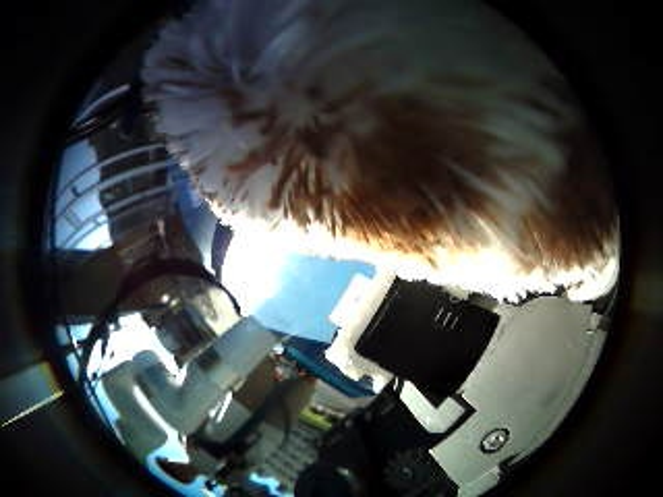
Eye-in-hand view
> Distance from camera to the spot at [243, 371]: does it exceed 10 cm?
yes
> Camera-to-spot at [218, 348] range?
The distance between the lens and the spot at [218, 348] is 21.5 cm.
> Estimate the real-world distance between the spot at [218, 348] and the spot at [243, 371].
Measured point to point, the spot at [218, 348] and the spot at [243, 371] are 6.3 cm apart.
